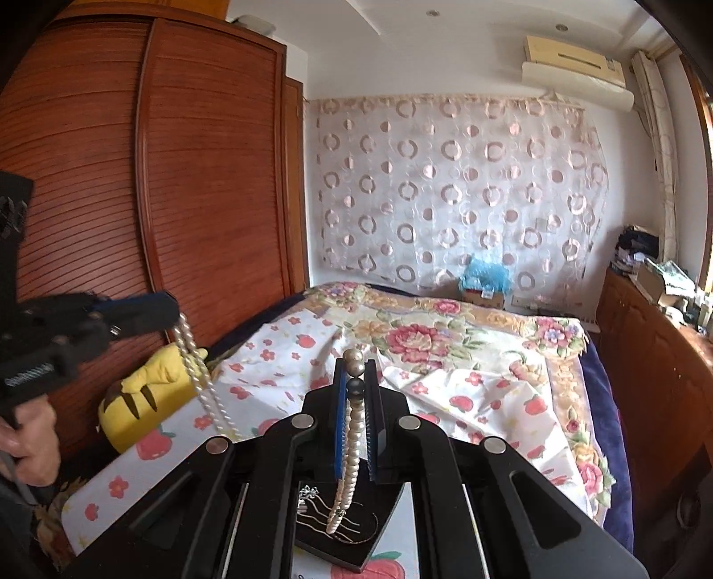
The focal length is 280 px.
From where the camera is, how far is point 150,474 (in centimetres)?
26.7

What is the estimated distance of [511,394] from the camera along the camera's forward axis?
2.306 ft

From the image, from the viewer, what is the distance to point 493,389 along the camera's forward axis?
779mm

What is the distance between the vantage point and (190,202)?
2.651 feet

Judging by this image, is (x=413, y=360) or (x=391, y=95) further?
(x=391, y=95)

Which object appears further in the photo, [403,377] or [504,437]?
[403,377]

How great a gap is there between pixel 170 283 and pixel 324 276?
1.717m

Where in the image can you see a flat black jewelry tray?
(383, 519)

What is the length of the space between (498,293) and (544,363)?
0.869m

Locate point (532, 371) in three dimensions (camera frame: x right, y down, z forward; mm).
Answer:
(669, 268, 860)

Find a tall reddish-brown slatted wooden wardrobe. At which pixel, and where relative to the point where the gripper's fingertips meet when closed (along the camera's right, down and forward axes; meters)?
(201, 178), offset (-0.567, -0.483, 0.691)

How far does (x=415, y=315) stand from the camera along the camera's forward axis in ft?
4.246

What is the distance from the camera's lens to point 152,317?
11.3cm

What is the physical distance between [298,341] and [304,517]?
0.813 metres

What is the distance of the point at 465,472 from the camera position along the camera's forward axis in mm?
64

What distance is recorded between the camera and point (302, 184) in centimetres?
215.9

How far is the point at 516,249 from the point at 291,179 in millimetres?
1802

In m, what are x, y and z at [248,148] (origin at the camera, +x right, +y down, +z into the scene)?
(-0.460, -0.655, 0.984)

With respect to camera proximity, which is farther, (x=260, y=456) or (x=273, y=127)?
(x=273, y=127)
